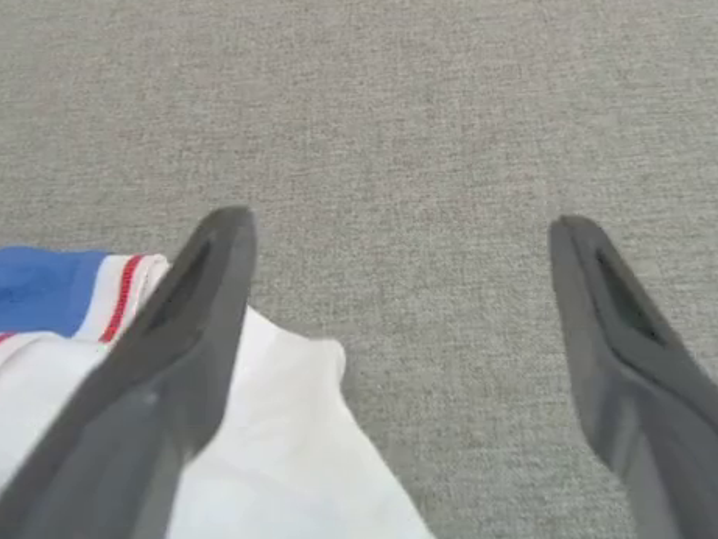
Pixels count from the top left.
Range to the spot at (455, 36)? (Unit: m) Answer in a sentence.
From the lens, the spot at (455, 36) is about 0.256 meters away.
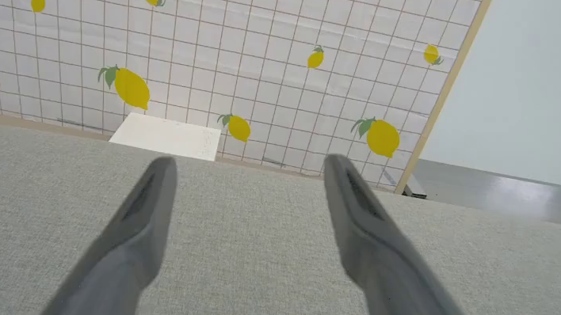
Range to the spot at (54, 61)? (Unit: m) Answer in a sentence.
From the lens, the spot at (54, 61) is about 0.801 meters away.
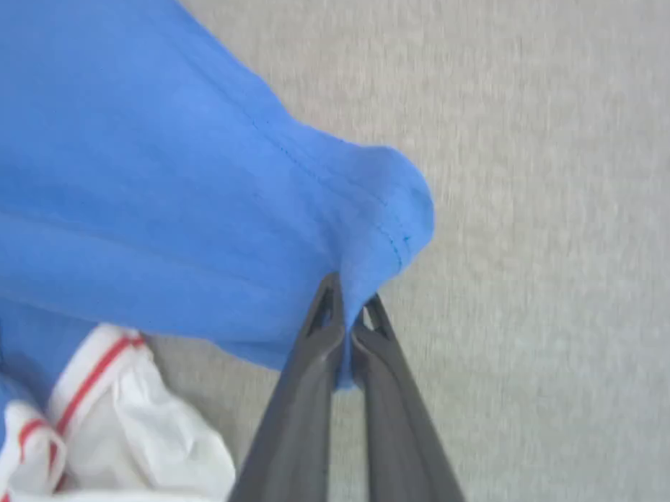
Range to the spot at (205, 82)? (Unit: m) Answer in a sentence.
From the lens, the spot at (205, 82) is about 0.150 meters away.
